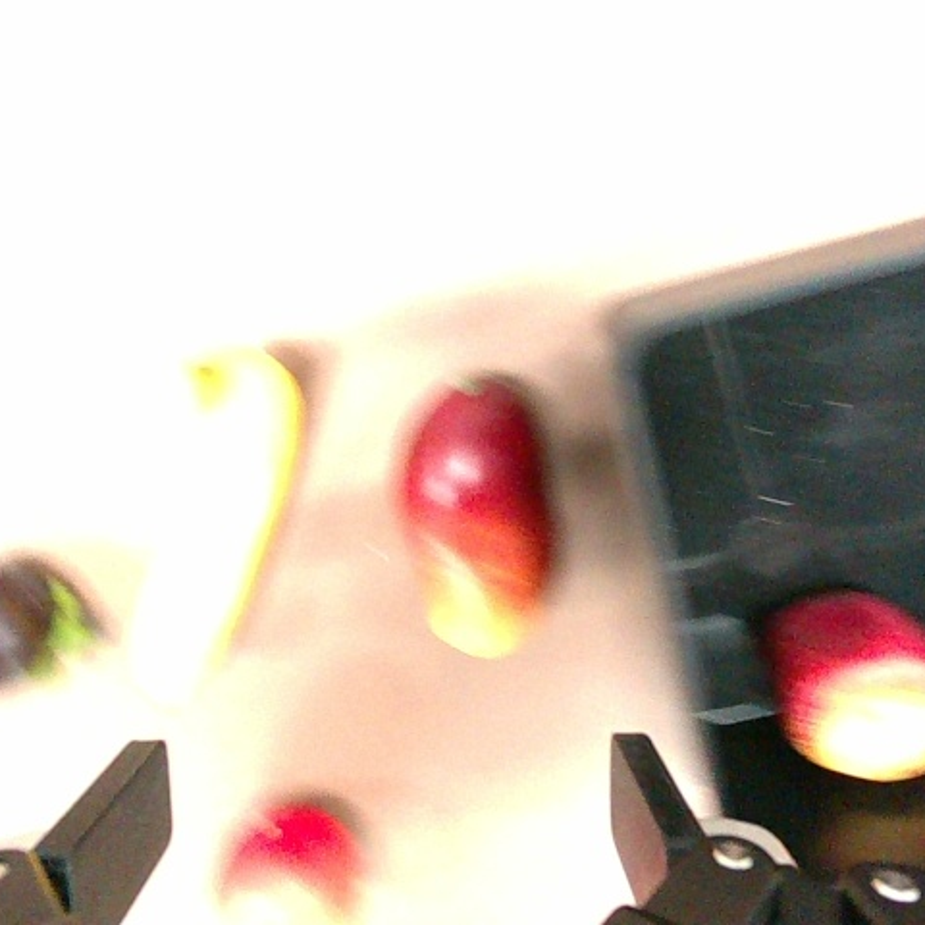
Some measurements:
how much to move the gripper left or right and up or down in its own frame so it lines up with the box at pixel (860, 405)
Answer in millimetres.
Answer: 188 millimetres right, 76 millimetres up.
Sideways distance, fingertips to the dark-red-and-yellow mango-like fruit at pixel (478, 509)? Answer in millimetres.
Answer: 24 millimetres right.
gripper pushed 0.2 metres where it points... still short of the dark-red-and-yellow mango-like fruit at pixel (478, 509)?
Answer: No.
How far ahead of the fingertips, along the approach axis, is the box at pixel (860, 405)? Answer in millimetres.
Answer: Roughly 159 millimetres.
